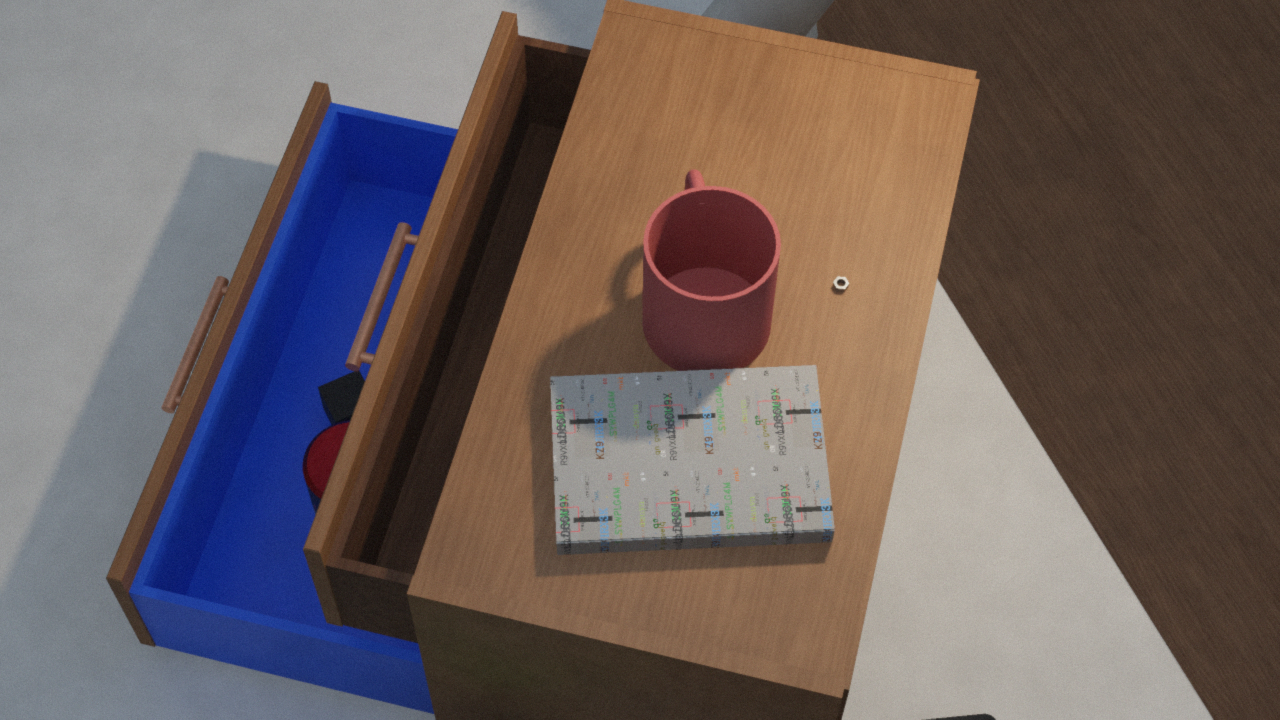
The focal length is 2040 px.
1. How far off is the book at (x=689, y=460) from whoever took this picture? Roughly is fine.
4 ft
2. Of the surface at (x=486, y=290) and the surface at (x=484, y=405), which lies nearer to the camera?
the surface at (x=484, y=405)
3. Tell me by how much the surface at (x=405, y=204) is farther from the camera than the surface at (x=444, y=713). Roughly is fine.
1 ft
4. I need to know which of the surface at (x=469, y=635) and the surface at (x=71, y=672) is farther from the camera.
the surface at (x=71, y=672)
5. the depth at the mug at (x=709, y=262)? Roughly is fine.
5 ft
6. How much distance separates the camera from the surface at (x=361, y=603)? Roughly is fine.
5 ft
